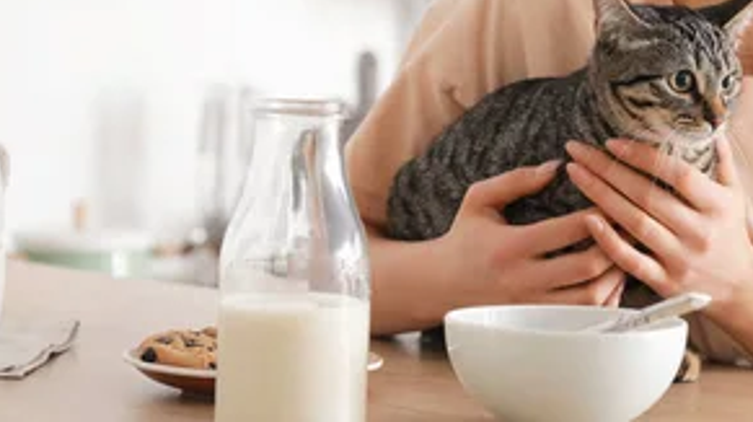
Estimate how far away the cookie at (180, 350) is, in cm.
123.8
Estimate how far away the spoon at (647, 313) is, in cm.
114.5
